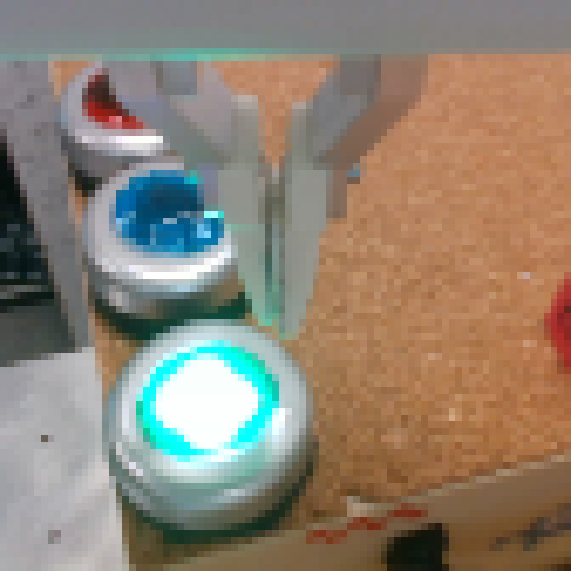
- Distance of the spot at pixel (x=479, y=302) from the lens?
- 12.1 in
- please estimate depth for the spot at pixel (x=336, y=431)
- 10.6 in
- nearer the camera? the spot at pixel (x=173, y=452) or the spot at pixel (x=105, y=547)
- the spot at pixel (x=173, y=452)
